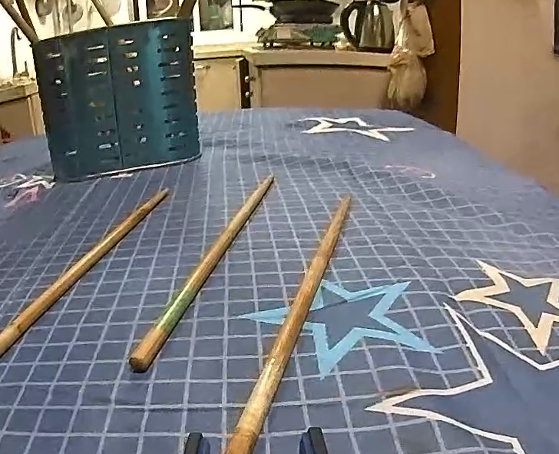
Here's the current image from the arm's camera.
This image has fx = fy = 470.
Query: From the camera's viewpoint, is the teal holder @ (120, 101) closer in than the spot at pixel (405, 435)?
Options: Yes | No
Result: No
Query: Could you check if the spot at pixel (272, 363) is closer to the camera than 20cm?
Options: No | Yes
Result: Yes
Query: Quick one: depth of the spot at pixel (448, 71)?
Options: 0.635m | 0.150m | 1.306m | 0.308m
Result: 1.306m
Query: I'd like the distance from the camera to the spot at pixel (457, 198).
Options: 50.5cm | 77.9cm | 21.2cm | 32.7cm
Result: 32.7cm
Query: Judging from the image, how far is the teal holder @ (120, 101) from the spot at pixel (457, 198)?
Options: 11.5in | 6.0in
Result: 11.5in
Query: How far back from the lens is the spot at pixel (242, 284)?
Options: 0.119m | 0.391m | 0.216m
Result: 0.216m
